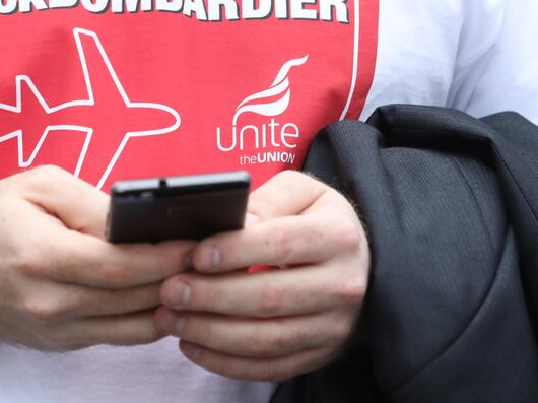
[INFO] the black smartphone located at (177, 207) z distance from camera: 0.762m
